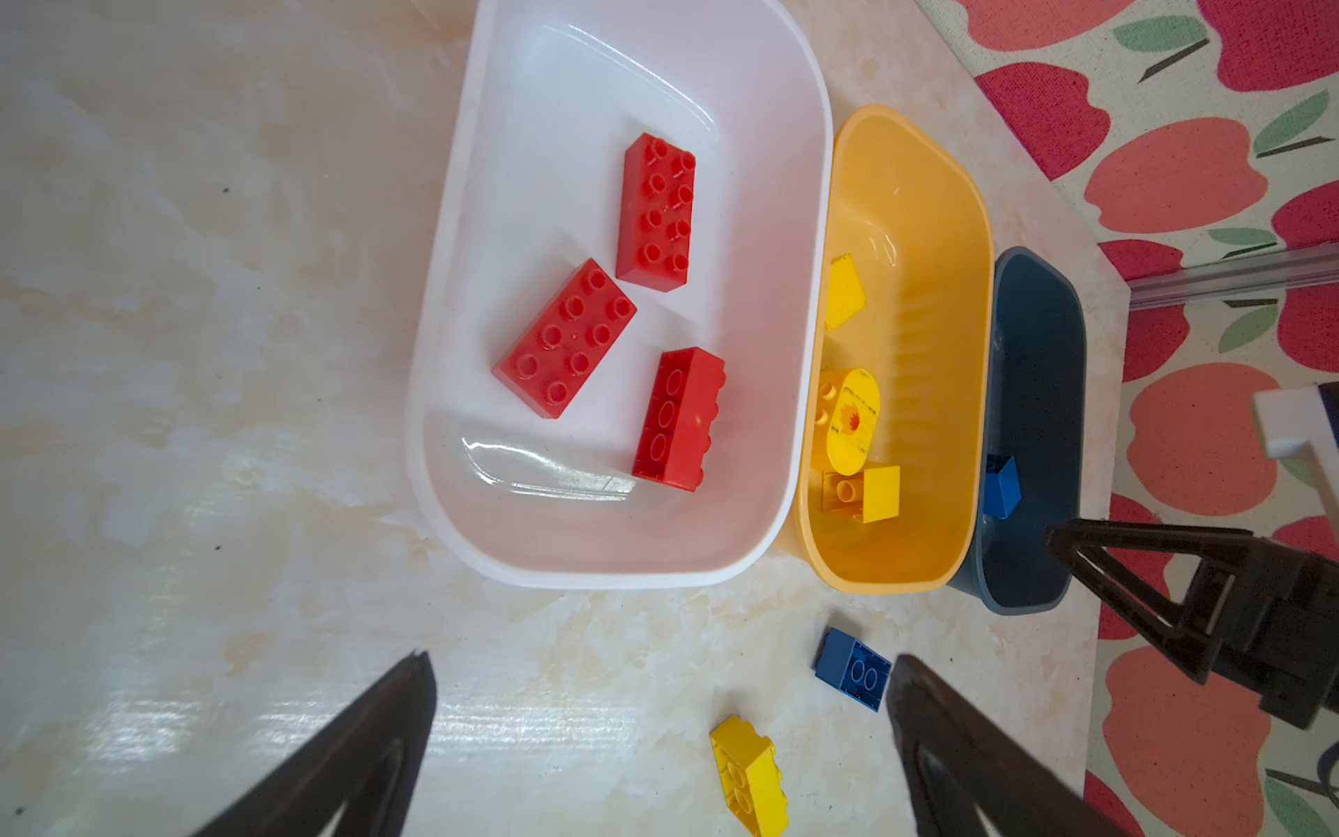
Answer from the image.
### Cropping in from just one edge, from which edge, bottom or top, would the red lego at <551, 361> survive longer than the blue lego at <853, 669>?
Bottom

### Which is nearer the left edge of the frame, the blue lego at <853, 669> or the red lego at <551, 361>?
The red lego

